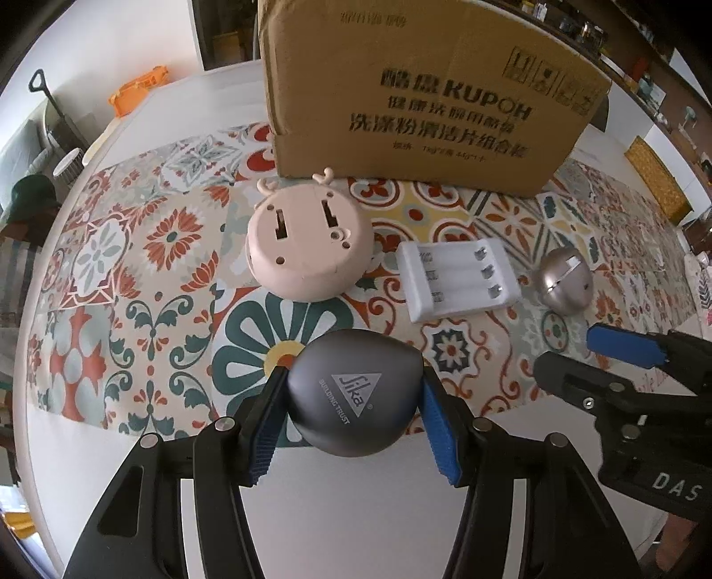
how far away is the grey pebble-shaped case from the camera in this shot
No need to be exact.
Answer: ~10 cm.
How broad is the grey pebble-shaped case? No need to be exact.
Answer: ~5 cm.
